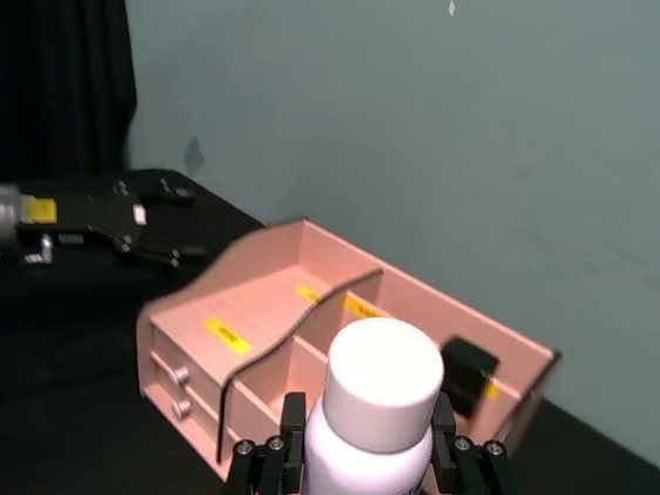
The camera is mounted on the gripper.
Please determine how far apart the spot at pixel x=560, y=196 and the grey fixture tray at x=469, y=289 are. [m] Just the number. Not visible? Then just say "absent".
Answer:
absent
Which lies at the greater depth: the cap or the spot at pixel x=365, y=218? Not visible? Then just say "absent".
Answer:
spot at pixel x=365, y=218
